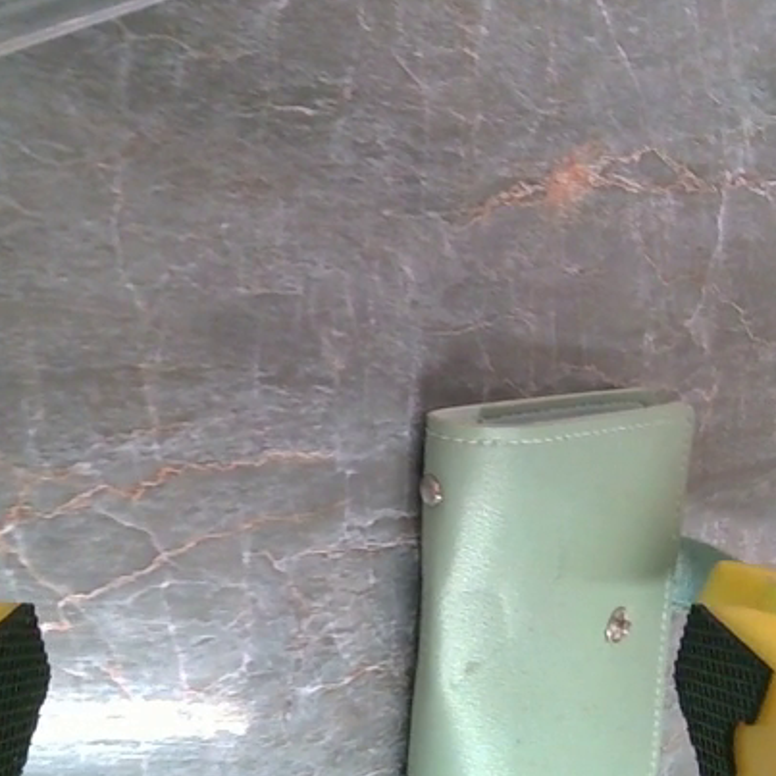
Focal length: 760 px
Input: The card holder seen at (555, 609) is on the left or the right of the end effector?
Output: The card holder seen at (555, 609) is positioned to the gripper's right.
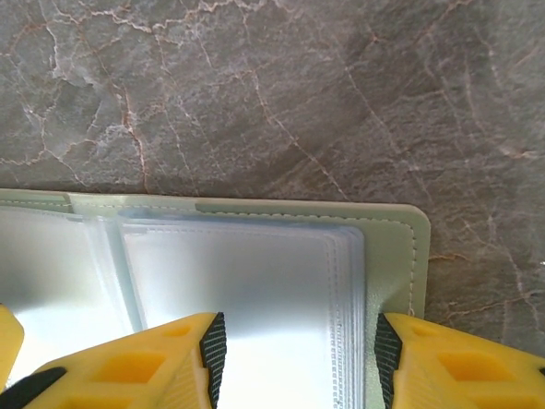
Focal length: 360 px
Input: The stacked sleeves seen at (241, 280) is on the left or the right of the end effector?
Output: The stacked sleeves seen at (241, 280) is positioned to the gripper's left.
